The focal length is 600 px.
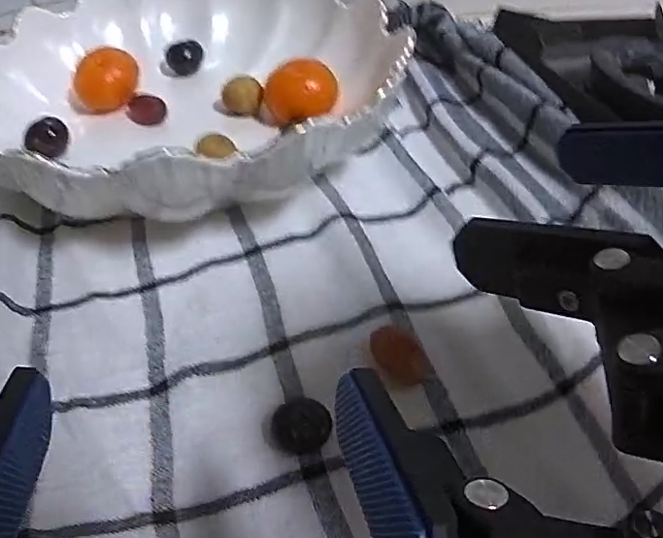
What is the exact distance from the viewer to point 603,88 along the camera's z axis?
34.8 cm

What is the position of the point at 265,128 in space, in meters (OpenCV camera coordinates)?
(-0.039, -0.086, 0.358)

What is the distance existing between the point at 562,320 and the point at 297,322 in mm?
121

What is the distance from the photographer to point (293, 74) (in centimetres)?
34.0

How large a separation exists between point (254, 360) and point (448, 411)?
0.265ft

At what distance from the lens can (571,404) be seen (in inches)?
8.90

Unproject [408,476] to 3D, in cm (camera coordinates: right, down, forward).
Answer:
(1.3, 3.2, 8.9)

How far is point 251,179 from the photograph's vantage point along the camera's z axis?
0.26 meters

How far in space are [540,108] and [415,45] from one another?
0.15m

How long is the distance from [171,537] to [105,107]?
0.940 feet

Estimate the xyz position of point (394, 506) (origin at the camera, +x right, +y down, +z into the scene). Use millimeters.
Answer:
(11, 37, 88)

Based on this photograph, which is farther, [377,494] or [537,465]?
[537,465]

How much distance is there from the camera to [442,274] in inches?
10.92

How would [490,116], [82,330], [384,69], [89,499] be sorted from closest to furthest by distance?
1. [89,499]
2. [82,330]
3. [384,69]
4. [490,116]

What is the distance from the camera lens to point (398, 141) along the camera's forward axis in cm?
34.9

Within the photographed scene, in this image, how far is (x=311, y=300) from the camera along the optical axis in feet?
0.87

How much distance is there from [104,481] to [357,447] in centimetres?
12.5

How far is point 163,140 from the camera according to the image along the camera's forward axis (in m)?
0.35

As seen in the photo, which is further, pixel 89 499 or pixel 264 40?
pixel 264 40

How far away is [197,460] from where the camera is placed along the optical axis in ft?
0.67

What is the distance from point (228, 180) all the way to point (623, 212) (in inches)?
7.76

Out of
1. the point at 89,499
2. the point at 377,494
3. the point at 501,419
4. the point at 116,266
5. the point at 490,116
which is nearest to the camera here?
the point at 377,494
